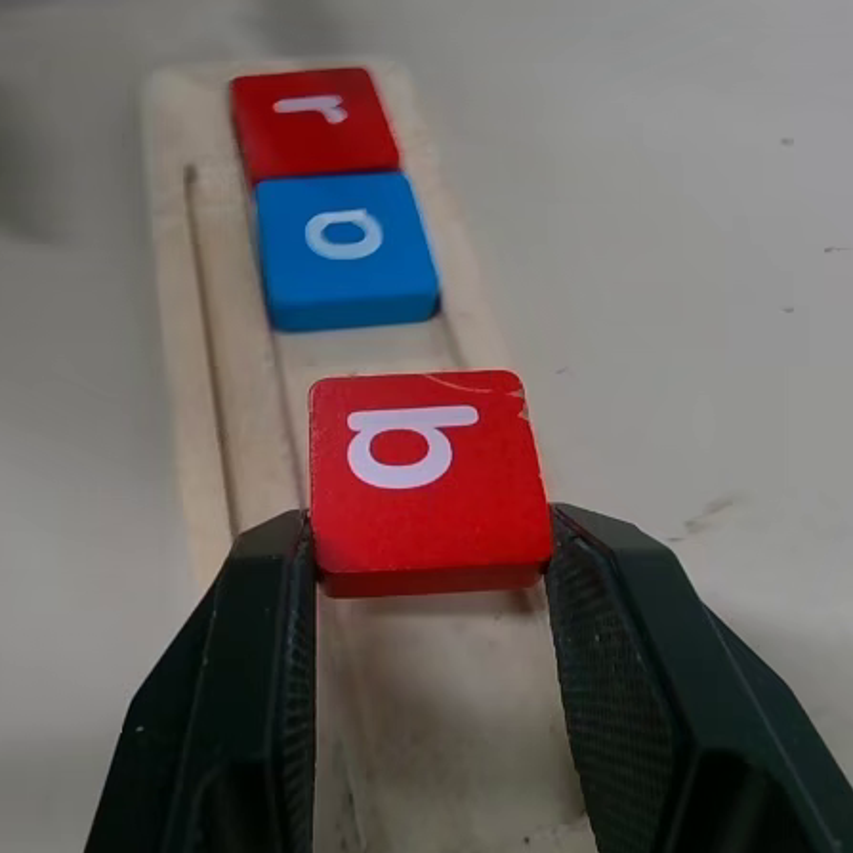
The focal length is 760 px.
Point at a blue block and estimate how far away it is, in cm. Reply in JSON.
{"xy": [348, 262], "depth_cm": 13.7}
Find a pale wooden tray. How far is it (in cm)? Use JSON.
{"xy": [449, 802], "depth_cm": 10.1}
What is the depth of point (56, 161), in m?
0.156
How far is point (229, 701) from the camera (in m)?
0.064
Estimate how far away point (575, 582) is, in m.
0.085
